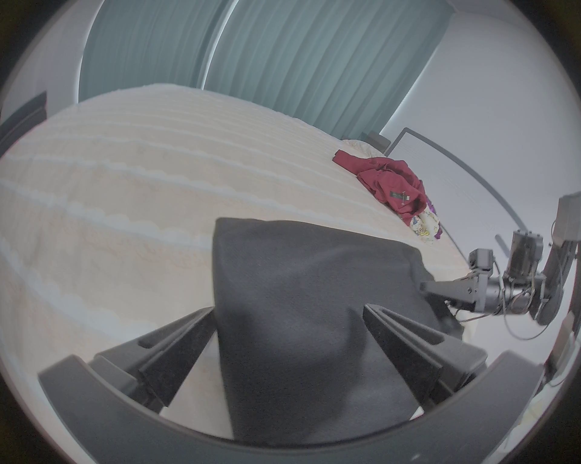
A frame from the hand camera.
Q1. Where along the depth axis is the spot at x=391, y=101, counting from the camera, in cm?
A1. roughly 113.9cm

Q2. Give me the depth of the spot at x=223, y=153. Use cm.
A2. roughly 22.1cm

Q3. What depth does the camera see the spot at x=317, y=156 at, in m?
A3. roughly 0.426m

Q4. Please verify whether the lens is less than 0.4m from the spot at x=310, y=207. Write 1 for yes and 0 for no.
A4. 1

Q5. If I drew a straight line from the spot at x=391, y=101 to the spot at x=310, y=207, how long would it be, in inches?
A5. roughly 75.1in

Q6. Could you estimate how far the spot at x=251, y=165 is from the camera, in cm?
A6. roughly 22.7cm

